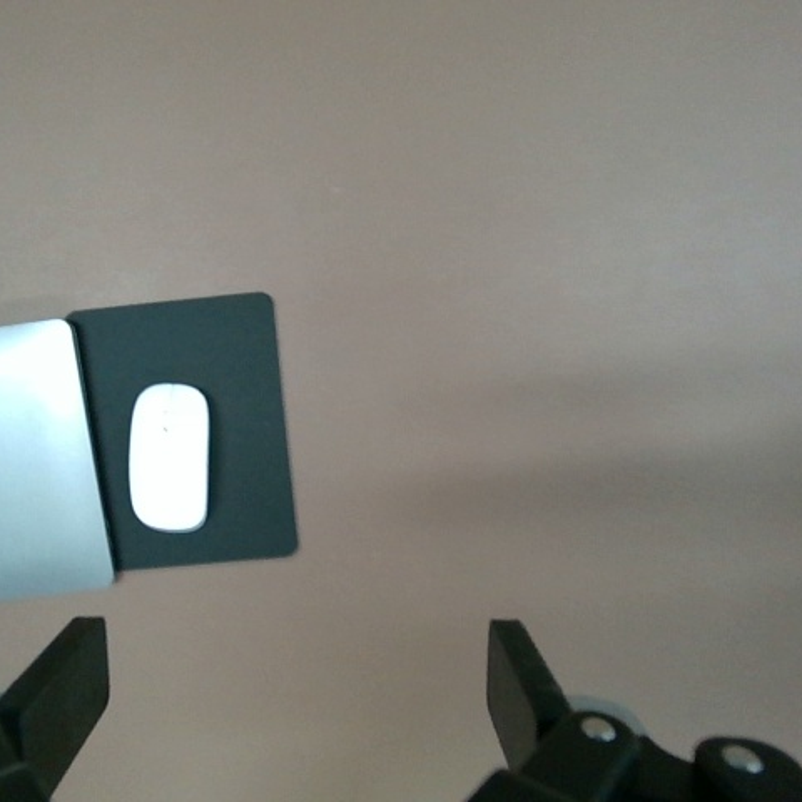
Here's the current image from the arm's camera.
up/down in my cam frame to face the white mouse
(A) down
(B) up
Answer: (B)
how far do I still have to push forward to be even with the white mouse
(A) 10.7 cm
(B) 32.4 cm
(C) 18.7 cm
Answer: (B)
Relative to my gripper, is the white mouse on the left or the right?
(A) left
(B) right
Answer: (A)
